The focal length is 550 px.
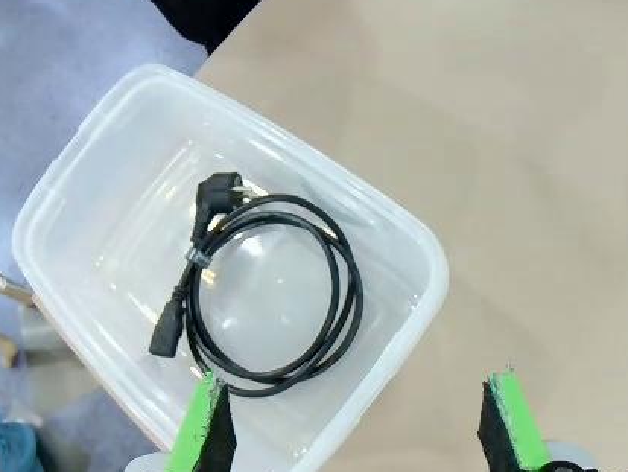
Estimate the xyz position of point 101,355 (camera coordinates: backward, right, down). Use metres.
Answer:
(-0.365, -0.152, 0.083)

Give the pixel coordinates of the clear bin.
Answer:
(72, 186)

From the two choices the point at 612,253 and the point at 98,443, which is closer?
the point at 612,253

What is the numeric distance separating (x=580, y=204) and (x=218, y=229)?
304 millimetres

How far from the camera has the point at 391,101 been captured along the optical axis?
0.50 m

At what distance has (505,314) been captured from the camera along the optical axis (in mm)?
407

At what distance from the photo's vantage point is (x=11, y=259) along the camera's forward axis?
1808 mm

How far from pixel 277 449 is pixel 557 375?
22.7cm

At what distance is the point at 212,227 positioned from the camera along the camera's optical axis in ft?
1.57

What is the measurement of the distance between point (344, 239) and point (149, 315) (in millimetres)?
197

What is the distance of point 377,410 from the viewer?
41.2cm

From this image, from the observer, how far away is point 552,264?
1.341 feet

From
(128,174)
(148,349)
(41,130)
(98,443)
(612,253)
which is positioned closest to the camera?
(612,253)

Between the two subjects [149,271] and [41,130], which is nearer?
[149,271]

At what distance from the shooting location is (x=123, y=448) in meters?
1.44

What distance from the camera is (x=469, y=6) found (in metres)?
0.51

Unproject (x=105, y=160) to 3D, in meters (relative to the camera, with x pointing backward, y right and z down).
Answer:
(-0.472, -0.188, -0.068)

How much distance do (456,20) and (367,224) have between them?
0.26 metres
